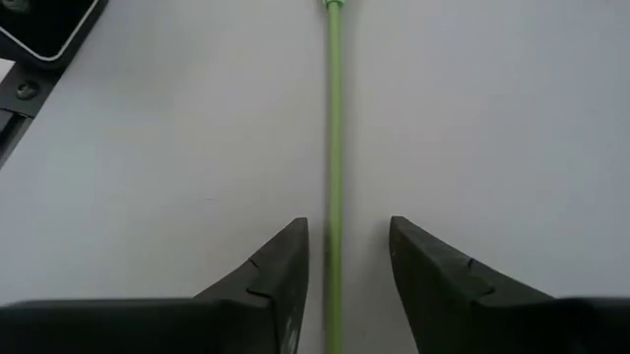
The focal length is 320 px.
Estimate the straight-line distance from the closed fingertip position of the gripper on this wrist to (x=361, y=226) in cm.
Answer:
0.7

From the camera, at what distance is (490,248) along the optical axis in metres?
0.111

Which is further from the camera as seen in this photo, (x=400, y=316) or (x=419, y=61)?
(x=419, y=61)

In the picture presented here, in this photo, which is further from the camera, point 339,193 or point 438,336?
point 339,193

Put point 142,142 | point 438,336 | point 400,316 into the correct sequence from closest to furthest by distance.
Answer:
point 438,336
point 400,316
point 142,142

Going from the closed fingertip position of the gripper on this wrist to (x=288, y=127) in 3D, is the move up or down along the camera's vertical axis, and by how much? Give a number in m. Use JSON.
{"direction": "up", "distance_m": 0.038}

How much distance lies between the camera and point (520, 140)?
12.0cm

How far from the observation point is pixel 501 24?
0.134 meters

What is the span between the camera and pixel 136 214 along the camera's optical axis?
0.120 meters

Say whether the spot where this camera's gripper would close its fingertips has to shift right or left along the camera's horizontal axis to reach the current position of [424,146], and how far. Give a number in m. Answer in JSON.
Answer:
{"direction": "right", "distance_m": 0.030}

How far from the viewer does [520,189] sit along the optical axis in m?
0.115

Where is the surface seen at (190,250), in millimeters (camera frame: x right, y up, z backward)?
(-47, -26, -115)

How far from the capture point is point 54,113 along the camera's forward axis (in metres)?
0.132

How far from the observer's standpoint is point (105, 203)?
0.121 m

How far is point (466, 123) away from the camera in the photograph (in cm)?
12.3

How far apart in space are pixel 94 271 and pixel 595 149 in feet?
0.628

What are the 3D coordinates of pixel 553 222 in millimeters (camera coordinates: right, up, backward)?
(84, -16, -112)

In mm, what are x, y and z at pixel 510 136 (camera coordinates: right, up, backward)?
(74, 16, -121)

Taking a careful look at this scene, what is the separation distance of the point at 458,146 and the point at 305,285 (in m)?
0.077

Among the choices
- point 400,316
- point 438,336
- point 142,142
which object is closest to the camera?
point 438,336

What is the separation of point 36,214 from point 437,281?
14.5cm

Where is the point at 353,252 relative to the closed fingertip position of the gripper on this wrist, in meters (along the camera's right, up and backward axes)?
(0.002, -0.008, -0.003)

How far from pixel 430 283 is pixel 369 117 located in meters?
0.071

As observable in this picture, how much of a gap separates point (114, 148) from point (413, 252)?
120 millimetres

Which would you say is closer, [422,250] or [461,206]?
[422,250]

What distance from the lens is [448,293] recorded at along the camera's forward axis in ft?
0.215
